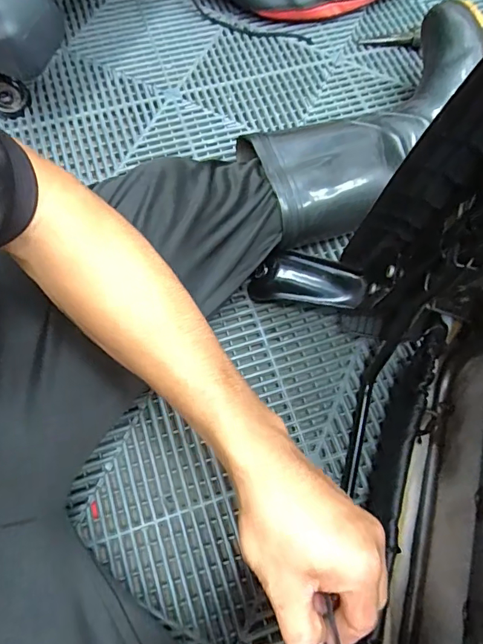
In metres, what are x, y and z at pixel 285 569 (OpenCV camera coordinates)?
(0.025, 0.145, 0.278)

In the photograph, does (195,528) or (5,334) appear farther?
(195,528)

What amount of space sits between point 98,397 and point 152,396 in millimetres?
114

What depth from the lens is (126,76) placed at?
66.4cm

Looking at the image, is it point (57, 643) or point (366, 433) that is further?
point (366, 433)

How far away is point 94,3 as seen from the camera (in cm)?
70.7

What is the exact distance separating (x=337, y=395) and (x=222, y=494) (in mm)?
173

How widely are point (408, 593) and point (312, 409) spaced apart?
18.8cm

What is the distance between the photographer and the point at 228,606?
0.470 m

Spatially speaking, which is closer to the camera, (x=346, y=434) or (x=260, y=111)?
(x=346, y=434)

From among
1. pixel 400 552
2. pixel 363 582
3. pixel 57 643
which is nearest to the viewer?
pixel 363 582

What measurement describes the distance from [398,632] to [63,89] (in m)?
0.778

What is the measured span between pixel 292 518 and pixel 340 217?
36.4cm

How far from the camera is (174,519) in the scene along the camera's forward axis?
0.491 meters

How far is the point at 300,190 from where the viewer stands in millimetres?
550

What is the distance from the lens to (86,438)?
0.404 meters

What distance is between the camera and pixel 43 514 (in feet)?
1.242

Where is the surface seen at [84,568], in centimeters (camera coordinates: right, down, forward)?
(-13.3, 20.6, 38.4)

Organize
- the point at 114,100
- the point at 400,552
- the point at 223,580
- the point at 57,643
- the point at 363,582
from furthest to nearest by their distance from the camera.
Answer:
the point at 114,100 → the point at 223,580 → the point at 400,552 → the point at 57,643 → the point at 363,582

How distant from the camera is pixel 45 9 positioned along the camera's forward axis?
18.68 inches

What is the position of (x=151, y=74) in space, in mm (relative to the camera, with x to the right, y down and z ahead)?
(-143, -393, 676)

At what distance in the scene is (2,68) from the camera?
1.708 ft

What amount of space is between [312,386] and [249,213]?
216mm
